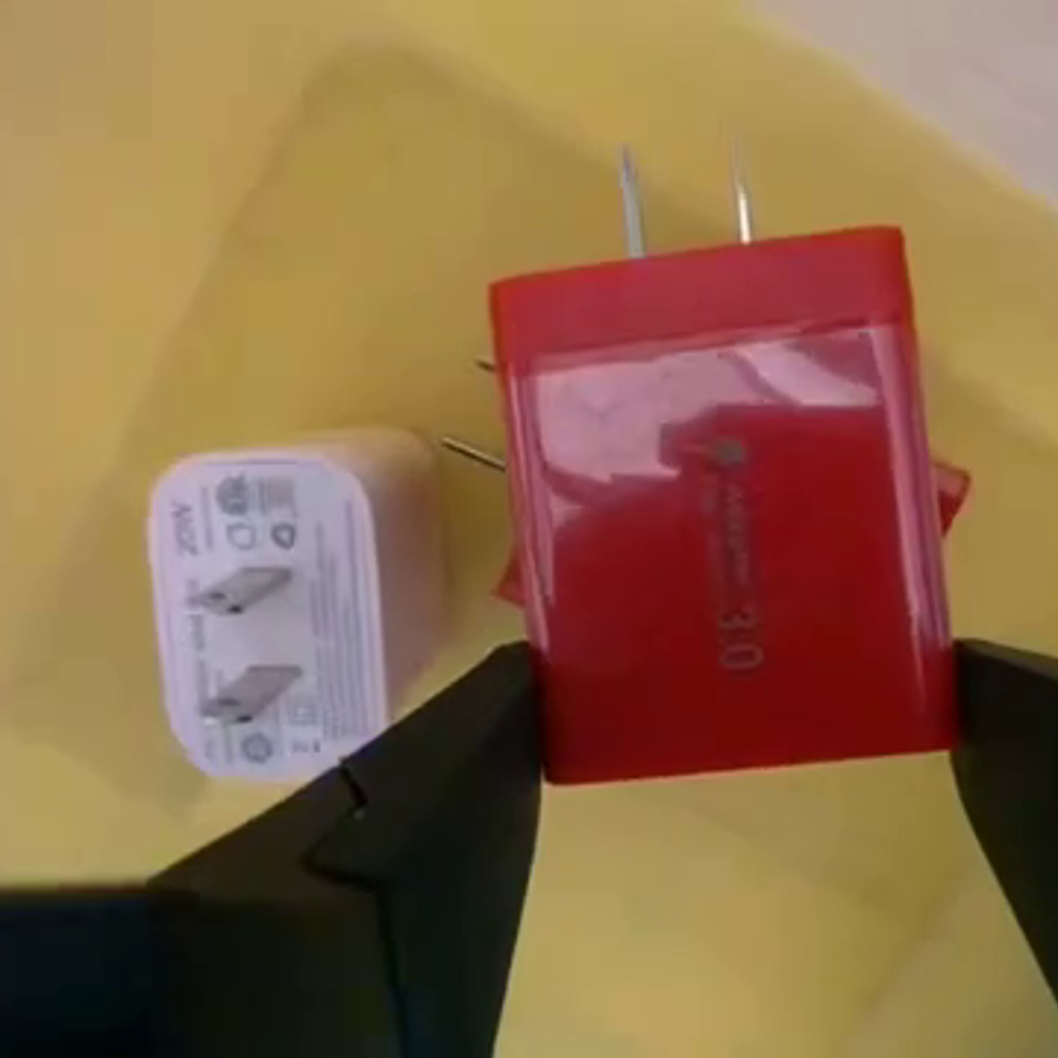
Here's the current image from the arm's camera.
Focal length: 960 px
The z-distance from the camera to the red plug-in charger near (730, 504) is 0.10 meters.
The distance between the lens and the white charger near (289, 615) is 0.12 meters.
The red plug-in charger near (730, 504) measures 0.04 meters across.
